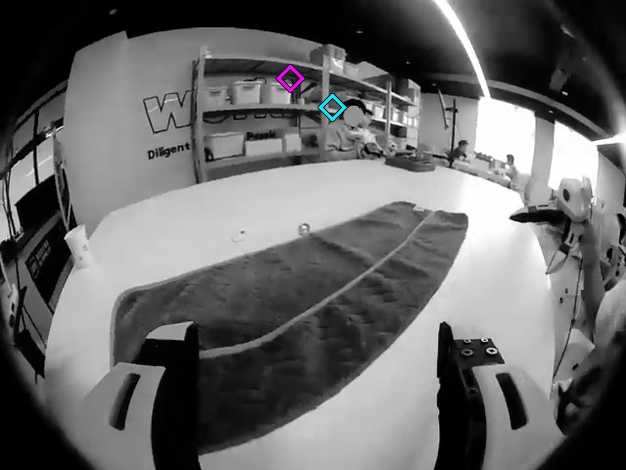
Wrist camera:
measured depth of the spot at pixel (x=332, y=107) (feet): 8.8
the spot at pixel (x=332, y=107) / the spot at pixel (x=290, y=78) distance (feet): 2.5
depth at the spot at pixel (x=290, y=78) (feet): 7.7
